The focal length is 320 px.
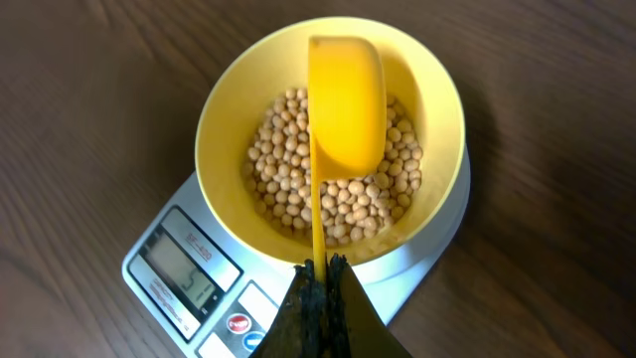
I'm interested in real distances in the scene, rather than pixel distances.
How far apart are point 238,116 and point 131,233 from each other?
136 millimetres

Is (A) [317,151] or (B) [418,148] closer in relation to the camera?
(A) [317,151]

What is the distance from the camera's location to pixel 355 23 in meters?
0.15

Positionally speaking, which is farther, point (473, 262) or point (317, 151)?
point (473, 262)

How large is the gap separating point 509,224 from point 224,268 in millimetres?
175

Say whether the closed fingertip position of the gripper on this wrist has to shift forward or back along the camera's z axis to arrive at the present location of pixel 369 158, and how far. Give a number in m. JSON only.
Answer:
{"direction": "forward", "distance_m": 0.030}

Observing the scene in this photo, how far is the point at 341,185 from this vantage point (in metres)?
0.17

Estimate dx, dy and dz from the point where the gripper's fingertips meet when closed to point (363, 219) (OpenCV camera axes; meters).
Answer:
(0.024, -0.014, 0.068)

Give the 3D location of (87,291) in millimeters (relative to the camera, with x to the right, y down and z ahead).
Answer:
(-162, 82, 228)

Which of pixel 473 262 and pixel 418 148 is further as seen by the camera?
pixel 473 262

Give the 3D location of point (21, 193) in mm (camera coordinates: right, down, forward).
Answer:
(-242, 13, 263)

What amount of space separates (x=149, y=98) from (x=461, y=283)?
272 millimetres

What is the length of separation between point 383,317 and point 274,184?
3.64 inches

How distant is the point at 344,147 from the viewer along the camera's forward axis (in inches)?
4.82

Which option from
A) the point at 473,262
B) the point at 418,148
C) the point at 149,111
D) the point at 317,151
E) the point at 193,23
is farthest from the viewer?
the point at 193,23

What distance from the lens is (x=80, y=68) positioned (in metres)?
0.29

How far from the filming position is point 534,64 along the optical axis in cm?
22.2

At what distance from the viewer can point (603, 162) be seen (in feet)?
0.64

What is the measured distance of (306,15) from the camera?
10.51 inches

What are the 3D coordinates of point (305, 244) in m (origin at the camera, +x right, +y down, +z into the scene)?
(-0.005, 0.033, 0.161)

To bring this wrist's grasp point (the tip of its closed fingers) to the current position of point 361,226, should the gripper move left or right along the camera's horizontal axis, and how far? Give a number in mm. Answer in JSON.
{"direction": "right", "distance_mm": 24}

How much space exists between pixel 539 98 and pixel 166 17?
12.29 inches

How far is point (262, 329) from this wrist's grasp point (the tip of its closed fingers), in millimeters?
105

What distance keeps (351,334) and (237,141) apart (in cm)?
13.0

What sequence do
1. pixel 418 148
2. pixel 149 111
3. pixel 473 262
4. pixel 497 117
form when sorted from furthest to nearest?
pixel 149 111 > pixel 497 117 > pixel 473 262 > pixel 418 148

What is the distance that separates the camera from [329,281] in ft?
0.28

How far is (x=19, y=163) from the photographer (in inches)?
10.74
